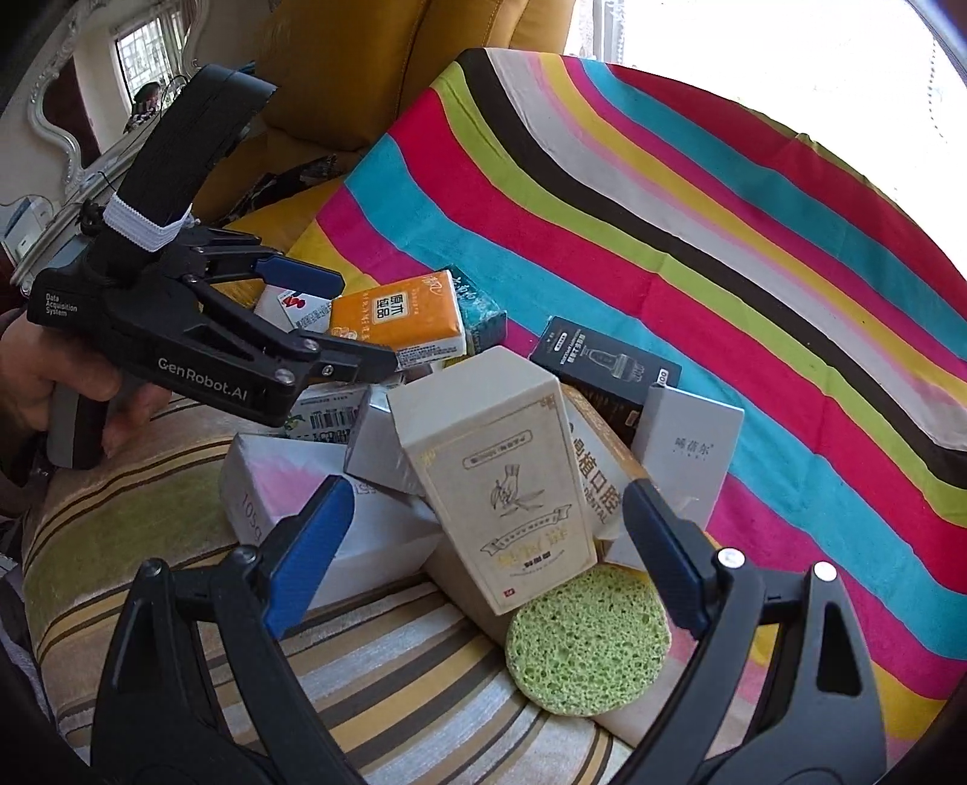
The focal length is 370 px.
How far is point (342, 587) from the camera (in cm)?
12.0
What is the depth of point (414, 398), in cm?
12.7
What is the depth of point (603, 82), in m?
0.405
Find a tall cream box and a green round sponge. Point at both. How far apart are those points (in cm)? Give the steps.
Tall cream box: at (485, 432), depth: about 10.7 cm
Green round sponge: at (585, 647), depth: about 13.2 cm
Offset in the image plane: about 11.7 cm
Depth offset = 13.2 - 10.7 = 2.5 cm
Distance = sqrt(offset in the image plane^2 + depth offset^2) = sqrt(11.7^2 + 2.5^2) = 12.0 cm
